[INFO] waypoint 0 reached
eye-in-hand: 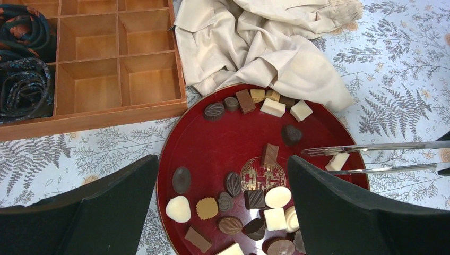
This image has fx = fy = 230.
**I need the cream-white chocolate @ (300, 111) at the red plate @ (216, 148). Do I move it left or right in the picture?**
left

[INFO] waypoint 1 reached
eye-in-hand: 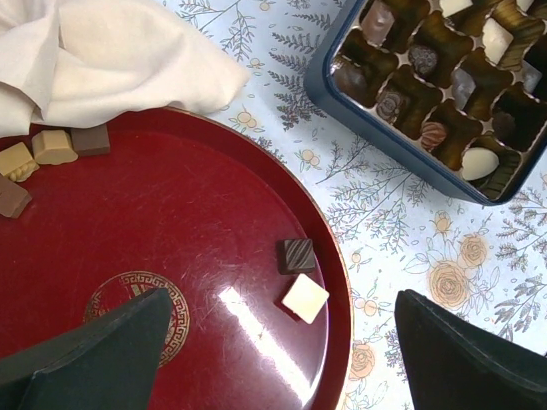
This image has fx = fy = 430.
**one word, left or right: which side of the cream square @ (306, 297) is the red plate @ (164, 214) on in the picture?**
left

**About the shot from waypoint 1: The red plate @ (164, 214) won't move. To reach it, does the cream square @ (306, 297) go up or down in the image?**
up

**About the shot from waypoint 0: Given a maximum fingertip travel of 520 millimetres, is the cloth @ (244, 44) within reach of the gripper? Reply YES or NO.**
YES

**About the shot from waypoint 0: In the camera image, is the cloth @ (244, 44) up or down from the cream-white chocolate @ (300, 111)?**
up

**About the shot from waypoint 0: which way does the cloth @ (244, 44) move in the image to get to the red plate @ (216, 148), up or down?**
down

